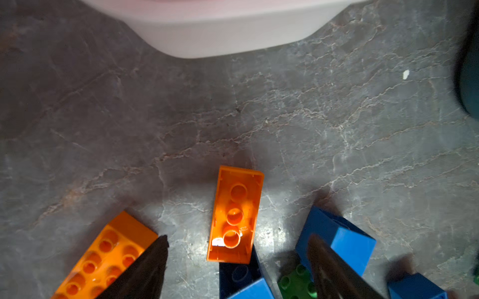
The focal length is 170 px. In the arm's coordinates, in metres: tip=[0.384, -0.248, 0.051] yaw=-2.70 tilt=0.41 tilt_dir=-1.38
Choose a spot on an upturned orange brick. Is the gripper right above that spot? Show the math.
Upturned orange brick: at (234, 215)
Going straight down, the gripper lands at: (232, 221)
Gap right in the image ≈ 0.002 m
Gap up in the image ≈ 0.004 m
Image right, in the arm's axes = (cos(yaw), sin(yaw)) = (cos(-2.70), sin(-2.70)) = (-0.904, -0.427)
Image up, in the arm's axes = (-sin(yaw), cos(yaw)) = (0.427, -0.904)
Move = gap right × image right + gap up × image up = 0.002 × (-0.904, -0.427) + 0.004 × (0.427, -0.904) = (0.000, -0.004) m
Target = tip + move = (0.384, -0.248) + (0.000, -0.004) = (0.384, -0.252) m
Length of the move = √(0.000² + (-0.004)²) = 0.004 m
Lined up (within 0.02 m)? 0.004 < 0.02, so yes
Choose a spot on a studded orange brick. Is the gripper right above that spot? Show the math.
Studded orange brick: at (103, 256)
Going straight down, the gripper lands at: (232, 221)
Gap right in the image ≈ -0.082 m
Gap up in the image ≈ -0.013 m
Image right, in the arm's axes = (cos(yaw), sin(yaw)) = (cos(-2.70), sin(-2.70)) = (-0.904, -0.427)
Image up, in the arm's axes = (-sin(yaw), cos(yaw)) = (0.427, -0.904)
Move = gap right × image right + gap up × image up = -0.082 × (-0.904, -0.427) + (-0.013) × (0.427, -0.904) = (0.069, 0.047) m
Target = tip + move = (0.384, -0.248) + (0.069, 0.047) = (0.453, -0.201) m
Length of the move = √(0.069² + 0.047²) = 0.083 m
Lined up (within 0.02 m)? 0.083 ≥ 0.02, so no
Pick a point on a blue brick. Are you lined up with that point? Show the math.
Blue brick: at (336, 238)
Going straight down, the gripper lands at: (232, 221)
Gap right in the image ≈ 0.069 m
Gap up in the image ≈ -0.007 m
Image right, in the arm's axes = (cos(yaw), sin(yaw)) = (cos(-2.70), sin(-2.70)) = (-0.904, -0.427)
Image up, in the arm's axes = (-sin(yaw), cos(yaw)) = (0.427, -0.904)
Move = gap right × image right + gap up × image up = 0.069 × (-0.904, -0.427) + (-0.007) × (0.427, -0.904) = (-0.065, -0.023) m
Target = tip + move = (0.384, -0.248) + (-0.065, -0.023) = (0.319, -0.271) m
Length of the move = √((-0.065)² + (-0.023)²) = 0.069 m
Lined up (within 0.02 m)? 0.069 ≥ 0.02, so no
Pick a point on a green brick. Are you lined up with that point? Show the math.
Green brick: at (295, 285)
Going straight down, the gripper lands at: (232, 221)
Gap right in the image ≈ 0.051 m
Gap up in the image ≈ -0.054 m
Image right, in the arm's axes = (cos(yaw), sin(yaw)) = (cos(-2.70), sin(-2.70)) = (-0.904, -0.427)
Image up, in the arm's axes = (-sin(yaw), cos(yaw)) = (0.427, -0.904)
Move = gap right × image right + gap up × image up = 0.051 × (-0.904, -0.427) + (-0.054) × (0.427, -0.904) = (-0.069, 0.027) m
Target = tip + move = (0.384, -0.248) + (-0.069, 0.027) = (0.315, -0.221) m
Length of the move = √((-0.069)² + 0.027²) = 0.074 m
Lined up (within 0.02 m)? 0.074 ≥ 0.02, so no
